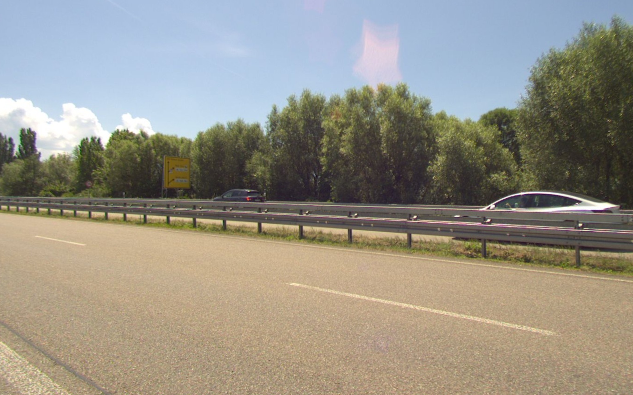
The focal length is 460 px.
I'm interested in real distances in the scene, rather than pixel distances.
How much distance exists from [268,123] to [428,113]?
16158 mm

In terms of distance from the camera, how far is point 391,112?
3137 cm

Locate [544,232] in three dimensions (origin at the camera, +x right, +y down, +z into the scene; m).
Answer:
(4.64, 0.69, 9.16)

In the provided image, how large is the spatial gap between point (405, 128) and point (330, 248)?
2027 cm

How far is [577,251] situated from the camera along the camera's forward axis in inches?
387

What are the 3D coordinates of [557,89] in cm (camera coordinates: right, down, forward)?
(1339, -580, 2476)

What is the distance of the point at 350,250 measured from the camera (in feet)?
37.1

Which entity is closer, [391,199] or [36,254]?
[36,254]

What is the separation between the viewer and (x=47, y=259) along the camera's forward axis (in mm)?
10384

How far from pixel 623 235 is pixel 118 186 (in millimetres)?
62180

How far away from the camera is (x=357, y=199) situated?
3361 cm

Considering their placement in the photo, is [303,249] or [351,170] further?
[351,170]

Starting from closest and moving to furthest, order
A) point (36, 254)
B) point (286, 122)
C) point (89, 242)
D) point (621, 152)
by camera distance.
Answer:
point (36, 254), point (89, 242), point (621, 152), point (286, 122)

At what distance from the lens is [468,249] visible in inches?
440

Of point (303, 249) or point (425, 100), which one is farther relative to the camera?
point (425, 100)

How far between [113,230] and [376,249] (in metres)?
11.0

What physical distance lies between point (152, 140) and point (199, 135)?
48.8ft

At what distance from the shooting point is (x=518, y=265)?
28.4 ft

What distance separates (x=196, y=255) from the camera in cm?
1085

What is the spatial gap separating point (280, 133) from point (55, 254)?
28481mm

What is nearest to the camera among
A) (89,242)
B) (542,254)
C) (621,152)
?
(542,254)

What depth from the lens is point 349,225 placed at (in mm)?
12735

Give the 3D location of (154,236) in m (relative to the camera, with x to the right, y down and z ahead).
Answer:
(-5.19, 1.22, 15.36)
